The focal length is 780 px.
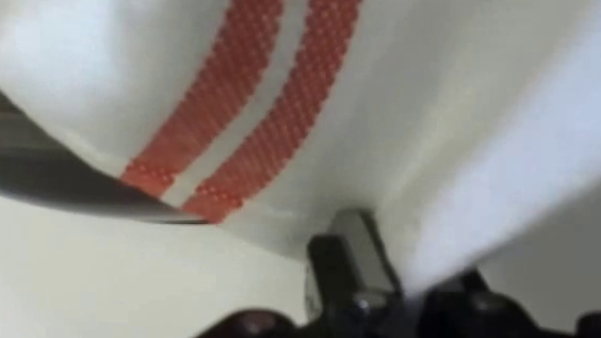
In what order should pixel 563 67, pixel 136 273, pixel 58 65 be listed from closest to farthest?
pixel 563 67, pixel 58 65, pixel 136 273

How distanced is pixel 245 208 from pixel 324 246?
18mm

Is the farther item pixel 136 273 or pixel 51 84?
pixel 136 273

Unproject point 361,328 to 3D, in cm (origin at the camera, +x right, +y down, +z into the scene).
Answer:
(0.9, 2.5, 12.3)

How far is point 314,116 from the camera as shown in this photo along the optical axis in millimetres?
136

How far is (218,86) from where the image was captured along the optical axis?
13.4 centimetres

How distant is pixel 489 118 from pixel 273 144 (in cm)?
3.8

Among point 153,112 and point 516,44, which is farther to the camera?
point 153,112

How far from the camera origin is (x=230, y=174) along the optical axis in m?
0.147

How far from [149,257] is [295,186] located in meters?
0.115

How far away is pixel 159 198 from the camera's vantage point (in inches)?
6.06

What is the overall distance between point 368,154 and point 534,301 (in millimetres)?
109

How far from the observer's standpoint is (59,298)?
26.2cm

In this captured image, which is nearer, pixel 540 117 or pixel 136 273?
pixel 540 117

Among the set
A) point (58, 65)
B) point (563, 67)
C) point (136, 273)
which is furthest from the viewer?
point (136, 273)

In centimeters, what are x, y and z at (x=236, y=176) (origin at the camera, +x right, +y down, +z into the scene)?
(-1.2, 0.1, 14.7)

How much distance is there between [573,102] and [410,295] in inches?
1.81

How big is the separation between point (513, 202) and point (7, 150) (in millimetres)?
111

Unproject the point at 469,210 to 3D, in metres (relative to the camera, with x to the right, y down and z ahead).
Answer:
(0.027, 0.007, 0.130)

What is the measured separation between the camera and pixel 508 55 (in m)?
0.118

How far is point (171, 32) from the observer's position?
0.126 meters

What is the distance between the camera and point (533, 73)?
117 millimetres

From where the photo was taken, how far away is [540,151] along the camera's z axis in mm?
121
